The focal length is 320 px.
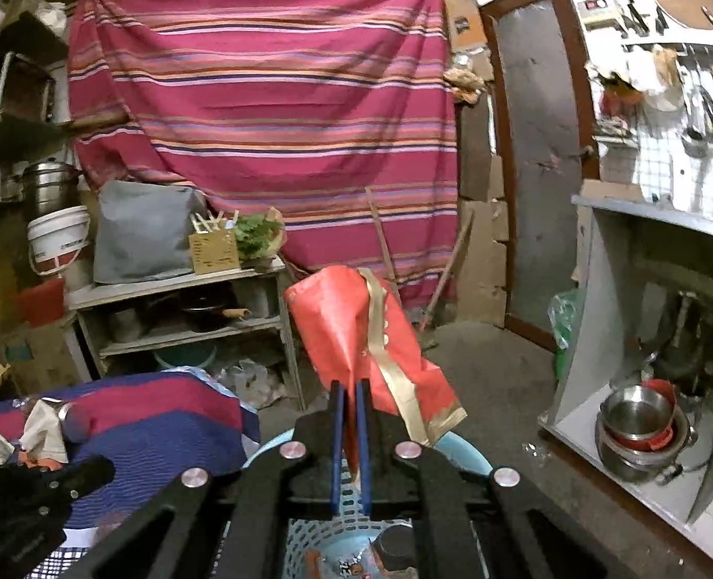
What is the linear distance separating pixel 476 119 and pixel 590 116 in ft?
2.299

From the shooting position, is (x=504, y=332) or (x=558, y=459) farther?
(x=504, y=332)

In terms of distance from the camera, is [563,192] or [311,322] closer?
[311,322]

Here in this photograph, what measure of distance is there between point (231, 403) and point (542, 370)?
4.315 feet

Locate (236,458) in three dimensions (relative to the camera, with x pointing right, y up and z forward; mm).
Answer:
(-148, -206, 334)

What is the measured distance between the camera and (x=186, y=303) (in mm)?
976

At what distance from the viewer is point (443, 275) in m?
1.661

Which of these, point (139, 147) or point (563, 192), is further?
point (563, 192)

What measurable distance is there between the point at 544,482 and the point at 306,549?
29.06 inches

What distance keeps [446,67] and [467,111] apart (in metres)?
0.283

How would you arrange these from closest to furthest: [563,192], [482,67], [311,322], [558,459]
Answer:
[311,322], [558,459], [563,192], [482,67]

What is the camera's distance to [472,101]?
1455 mm

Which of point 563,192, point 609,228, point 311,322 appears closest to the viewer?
point 311,322

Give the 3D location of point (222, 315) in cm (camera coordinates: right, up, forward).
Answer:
(-43.6, -8.1, 97.6)

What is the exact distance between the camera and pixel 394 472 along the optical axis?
70 millimetres

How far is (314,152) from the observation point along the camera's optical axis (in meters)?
1.305

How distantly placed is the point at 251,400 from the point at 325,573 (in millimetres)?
878

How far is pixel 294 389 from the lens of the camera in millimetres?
1125

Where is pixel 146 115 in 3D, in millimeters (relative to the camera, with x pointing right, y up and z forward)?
(-869, 746, 978)

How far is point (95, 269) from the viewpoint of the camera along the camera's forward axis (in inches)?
36.62

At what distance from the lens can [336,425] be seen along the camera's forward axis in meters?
0.089

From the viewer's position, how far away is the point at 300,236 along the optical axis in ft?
4.595

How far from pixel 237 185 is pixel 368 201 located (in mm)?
614
